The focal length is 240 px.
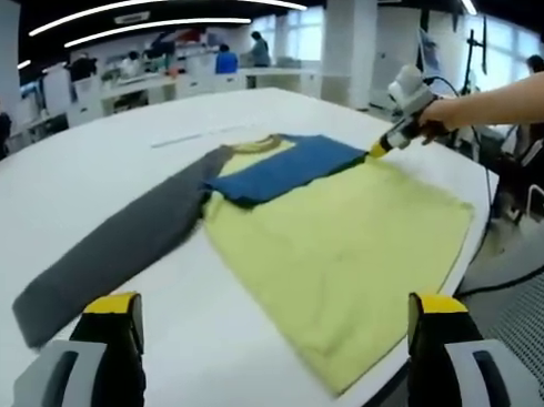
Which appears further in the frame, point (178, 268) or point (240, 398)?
point (178, 268)

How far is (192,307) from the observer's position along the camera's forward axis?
18.5 cm

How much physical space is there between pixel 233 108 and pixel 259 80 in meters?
3.05

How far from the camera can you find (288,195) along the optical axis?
0.33 m

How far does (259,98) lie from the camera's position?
3.094 ft

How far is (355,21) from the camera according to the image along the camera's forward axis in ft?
9.79

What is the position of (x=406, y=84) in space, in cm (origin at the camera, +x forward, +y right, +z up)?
(30.5, 22.2, 19.4)

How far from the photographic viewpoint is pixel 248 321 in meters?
0.18

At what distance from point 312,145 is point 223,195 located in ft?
0.77

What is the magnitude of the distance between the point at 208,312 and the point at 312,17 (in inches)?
213.70

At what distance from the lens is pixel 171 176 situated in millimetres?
373

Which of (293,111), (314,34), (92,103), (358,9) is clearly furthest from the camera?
(314,34)

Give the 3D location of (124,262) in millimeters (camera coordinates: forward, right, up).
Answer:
(219, -163, -66)

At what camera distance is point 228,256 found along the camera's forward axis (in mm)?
237

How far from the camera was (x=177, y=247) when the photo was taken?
0.25 meters

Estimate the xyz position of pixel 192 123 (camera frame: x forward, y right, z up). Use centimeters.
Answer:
(62.9, -23.1, 23.1)

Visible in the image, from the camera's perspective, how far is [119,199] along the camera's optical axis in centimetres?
32.2

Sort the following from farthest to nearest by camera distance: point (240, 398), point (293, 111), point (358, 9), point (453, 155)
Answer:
point (358, 9), point (293, 111), point (453, 155), point (240, 398)

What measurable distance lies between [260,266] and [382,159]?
35.9 centimetres

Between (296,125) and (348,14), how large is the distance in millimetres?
4122

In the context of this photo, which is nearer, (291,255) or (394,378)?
(394,378)

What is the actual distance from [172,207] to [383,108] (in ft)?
15.63

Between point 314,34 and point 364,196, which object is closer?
point 364,196
